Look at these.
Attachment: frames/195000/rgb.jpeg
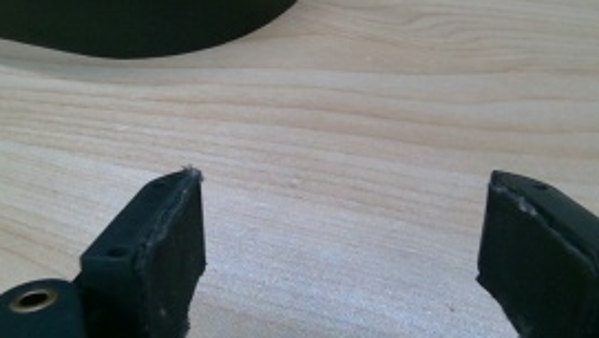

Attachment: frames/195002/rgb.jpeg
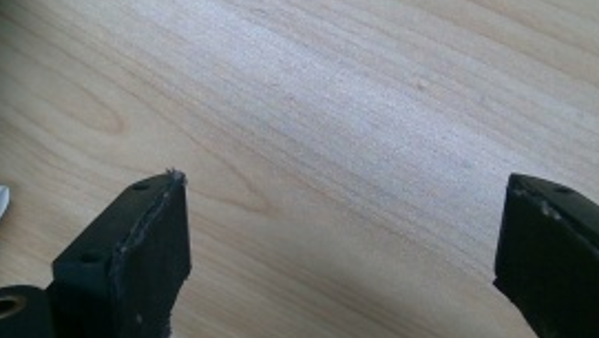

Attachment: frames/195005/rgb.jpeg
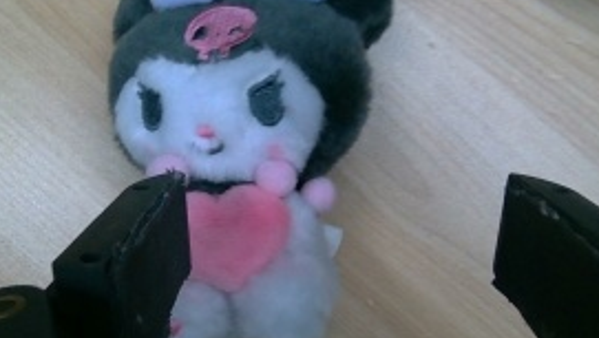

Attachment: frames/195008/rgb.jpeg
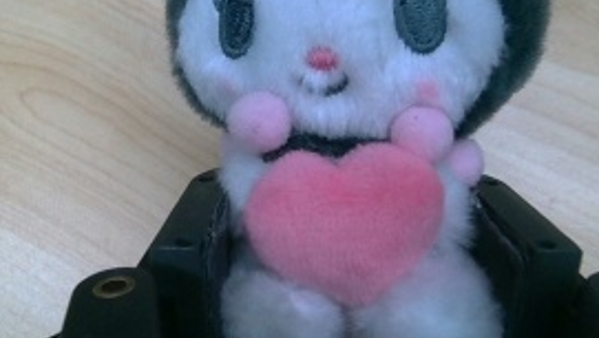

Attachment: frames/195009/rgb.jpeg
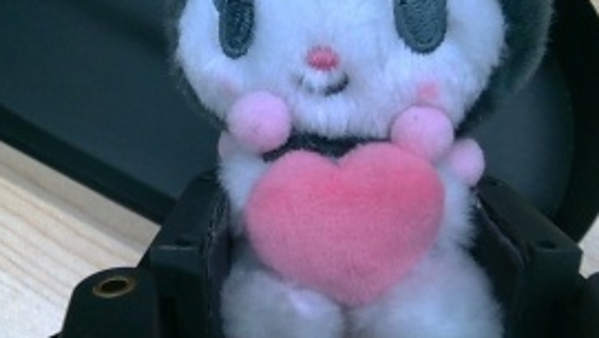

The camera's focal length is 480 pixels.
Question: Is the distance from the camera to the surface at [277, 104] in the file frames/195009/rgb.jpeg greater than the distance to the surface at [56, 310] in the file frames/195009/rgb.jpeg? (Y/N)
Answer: N

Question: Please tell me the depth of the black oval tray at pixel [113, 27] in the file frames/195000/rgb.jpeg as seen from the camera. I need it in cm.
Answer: 18.0 centimetres

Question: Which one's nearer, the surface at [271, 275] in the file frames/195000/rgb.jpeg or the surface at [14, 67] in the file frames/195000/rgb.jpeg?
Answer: The surface at [271, 275] in the file frames/195000/rgb.jpeg

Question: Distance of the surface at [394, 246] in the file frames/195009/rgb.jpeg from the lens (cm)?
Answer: 7.1 centimetres

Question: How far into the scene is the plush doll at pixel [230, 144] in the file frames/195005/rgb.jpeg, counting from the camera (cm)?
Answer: 11.9 centimetres

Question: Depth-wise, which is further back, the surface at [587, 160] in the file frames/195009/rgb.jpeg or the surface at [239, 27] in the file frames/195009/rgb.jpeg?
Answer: The surface at [587, 160] in the file frames/195009/rgb.jpeg

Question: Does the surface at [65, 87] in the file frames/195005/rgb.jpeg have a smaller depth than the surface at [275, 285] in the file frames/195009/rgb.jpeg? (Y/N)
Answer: N

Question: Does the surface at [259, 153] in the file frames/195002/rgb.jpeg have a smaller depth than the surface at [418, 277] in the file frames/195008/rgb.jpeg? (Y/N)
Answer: N

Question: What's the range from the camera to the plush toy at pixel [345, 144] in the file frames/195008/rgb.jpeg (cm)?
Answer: 7.5 centimetres

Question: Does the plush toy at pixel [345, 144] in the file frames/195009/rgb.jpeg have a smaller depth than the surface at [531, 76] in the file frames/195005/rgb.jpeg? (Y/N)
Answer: Y

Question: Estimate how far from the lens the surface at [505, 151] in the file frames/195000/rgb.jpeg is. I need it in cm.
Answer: 16.0 centimetres

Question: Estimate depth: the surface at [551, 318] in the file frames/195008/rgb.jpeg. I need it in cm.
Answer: 7.2 centimetres

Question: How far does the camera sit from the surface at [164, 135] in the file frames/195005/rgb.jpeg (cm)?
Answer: 12.3 centimetres

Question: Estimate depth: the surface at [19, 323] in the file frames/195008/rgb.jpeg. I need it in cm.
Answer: 16.8 centimetres

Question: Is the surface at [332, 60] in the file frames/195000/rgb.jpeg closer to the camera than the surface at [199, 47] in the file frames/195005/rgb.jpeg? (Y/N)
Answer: N

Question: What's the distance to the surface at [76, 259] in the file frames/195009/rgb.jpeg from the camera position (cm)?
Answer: 18.3 centimetres

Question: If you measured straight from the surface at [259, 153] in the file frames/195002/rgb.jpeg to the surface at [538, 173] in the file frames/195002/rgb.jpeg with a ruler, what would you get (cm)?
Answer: 8.5 centimetres

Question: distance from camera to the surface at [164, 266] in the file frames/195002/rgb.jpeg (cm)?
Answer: 8.4 centimetres

